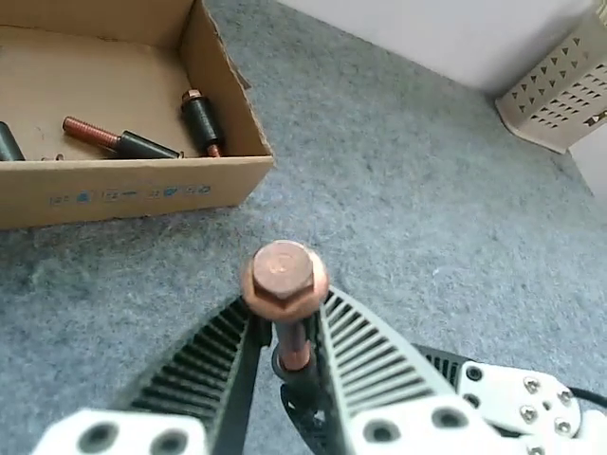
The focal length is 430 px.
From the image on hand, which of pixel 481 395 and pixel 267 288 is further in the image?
pixel 481 395

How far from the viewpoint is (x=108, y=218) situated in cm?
24.3

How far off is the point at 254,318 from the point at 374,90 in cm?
40.8

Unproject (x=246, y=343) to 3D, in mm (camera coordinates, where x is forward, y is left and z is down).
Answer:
(100, 13, 27)

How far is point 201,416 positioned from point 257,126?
0.703ft

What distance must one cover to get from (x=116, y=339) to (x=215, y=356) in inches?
5.72

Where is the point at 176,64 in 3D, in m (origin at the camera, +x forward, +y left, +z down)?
(0.331, 0.098, -0.125)

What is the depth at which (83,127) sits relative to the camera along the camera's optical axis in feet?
0.832

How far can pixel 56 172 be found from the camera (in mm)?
189

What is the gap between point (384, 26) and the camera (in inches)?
20.71

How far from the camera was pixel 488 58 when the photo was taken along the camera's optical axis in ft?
1.961

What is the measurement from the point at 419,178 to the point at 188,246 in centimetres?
25.5

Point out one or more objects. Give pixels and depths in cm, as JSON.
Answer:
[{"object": "copper bolt", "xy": [283, 283], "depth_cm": 10.8}, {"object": "pale perforated container", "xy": [564, 90], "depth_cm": 57.1}]

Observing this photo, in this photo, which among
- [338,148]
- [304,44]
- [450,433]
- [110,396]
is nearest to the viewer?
[450,433]

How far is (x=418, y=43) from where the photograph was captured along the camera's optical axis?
55.7cm

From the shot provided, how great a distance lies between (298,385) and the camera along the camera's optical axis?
5.89 inches

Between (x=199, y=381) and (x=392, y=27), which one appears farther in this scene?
(x=392, y=27)

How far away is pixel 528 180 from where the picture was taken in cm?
55.0
